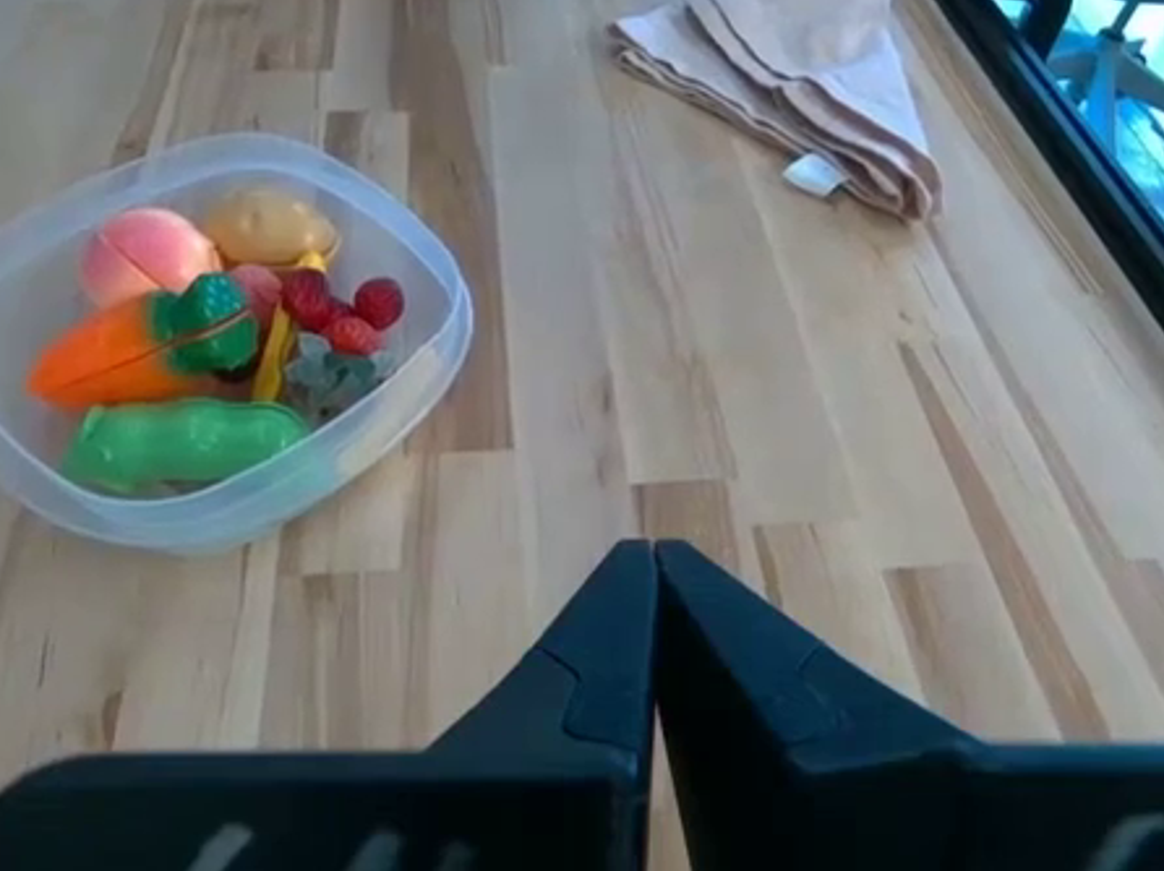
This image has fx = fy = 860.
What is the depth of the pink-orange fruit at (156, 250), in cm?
30.9
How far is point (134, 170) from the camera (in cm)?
36.0
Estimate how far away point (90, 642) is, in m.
0.277
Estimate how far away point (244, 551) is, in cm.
30.0
